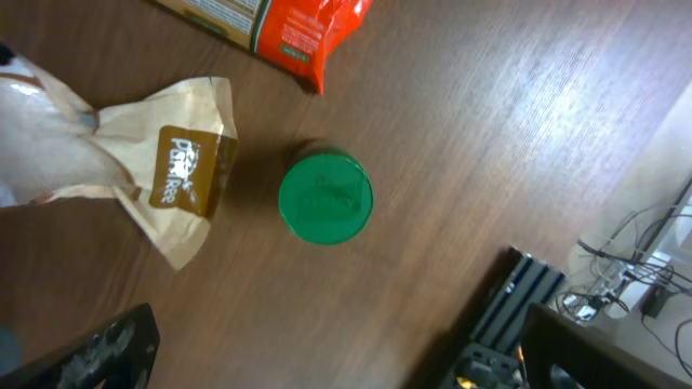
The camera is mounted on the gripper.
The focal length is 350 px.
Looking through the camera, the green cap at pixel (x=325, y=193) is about 0.239 meters away.
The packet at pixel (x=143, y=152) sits 0.249 meters from the camera.
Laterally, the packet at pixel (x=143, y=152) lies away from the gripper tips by 0.143 meters to the left.
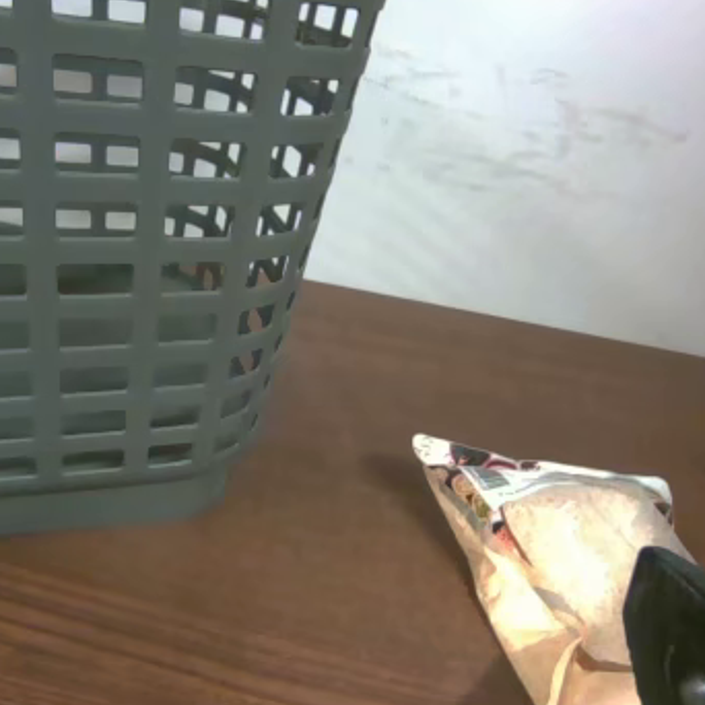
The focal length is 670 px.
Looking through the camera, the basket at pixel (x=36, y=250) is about 0.220 meters away.
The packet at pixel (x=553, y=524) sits 0.316 meters from the camera.
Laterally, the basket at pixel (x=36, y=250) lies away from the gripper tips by 0.083 meters to the left.
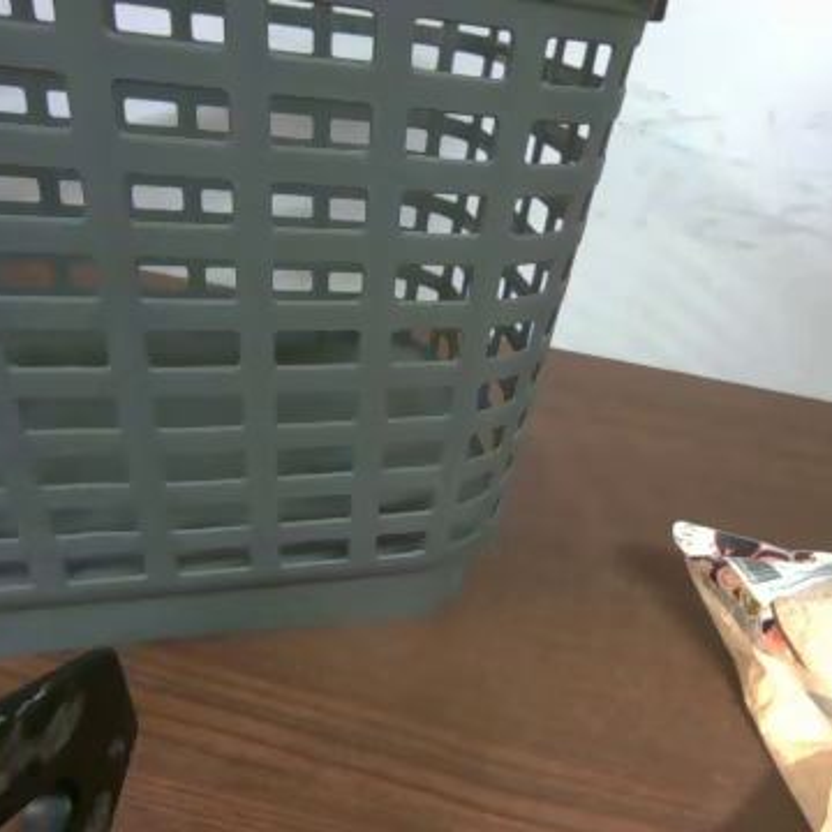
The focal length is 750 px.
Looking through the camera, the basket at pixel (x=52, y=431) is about 0.226 meters away.
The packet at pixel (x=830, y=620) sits 0.317 meters from the camera.
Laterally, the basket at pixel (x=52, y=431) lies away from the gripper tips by 0.146 meters to the left.
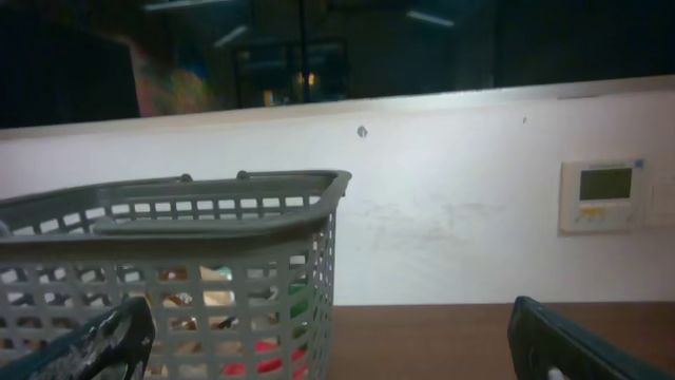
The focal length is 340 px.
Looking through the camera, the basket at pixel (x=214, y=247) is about 0.251 meters away.
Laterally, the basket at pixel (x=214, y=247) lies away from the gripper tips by 0.089 meters to the left.
